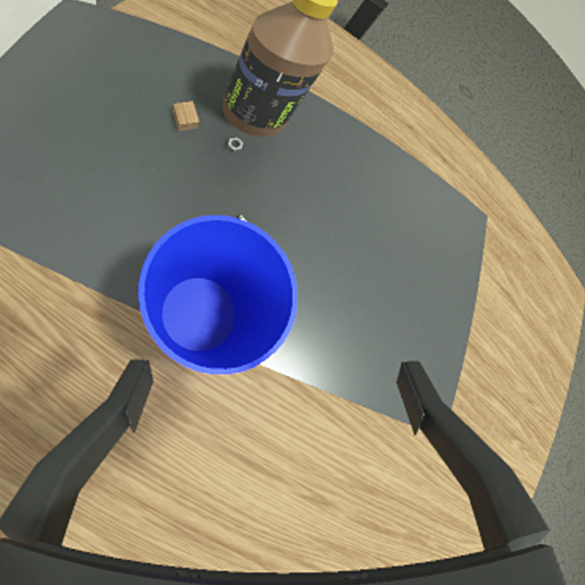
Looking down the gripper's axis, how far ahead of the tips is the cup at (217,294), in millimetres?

Projected onto the approach axis, the distance from the fingertips to the cup at (217,294) comes to 157 mm.

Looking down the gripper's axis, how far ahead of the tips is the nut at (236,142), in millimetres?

Projected onto the approach axis, the distance from the fingertips to the nut at (236,142) comes to 255 mm.

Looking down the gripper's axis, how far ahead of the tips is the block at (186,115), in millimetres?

Projected onto the approach axis, the distance from the fingertips to the block at (186,115) comes to 249 mm.

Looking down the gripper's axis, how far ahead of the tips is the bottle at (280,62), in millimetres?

Projected onto the approach axis, the distance from the fingertips to the bottle at (280,62) comes to 195 mm.

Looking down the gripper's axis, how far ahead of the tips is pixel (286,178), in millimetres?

Projected onto the approach axis, the distance from the fingertips to pixel (286,178) comes to 252 mm.

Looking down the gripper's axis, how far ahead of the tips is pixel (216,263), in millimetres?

Projected onto the approach axis, the distance from the fingertips to pixel (216,263) comes to 142 mm.

